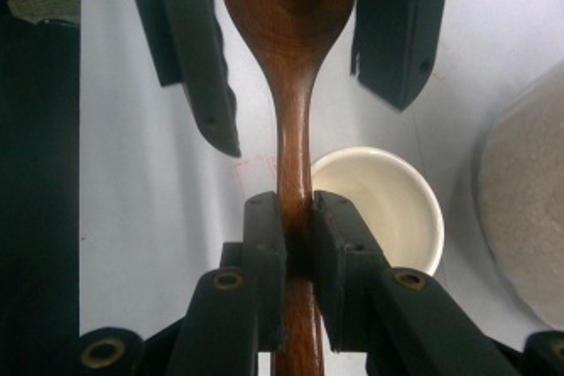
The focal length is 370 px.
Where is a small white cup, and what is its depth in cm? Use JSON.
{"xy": [362, 172], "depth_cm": 16.0}
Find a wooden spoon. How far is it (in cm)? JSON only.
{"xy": [289, 29], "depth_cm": 9.0}
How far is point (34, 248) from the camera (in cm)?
25.9
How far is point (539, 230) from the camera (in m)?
0.16
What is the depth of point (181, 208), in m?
0.20
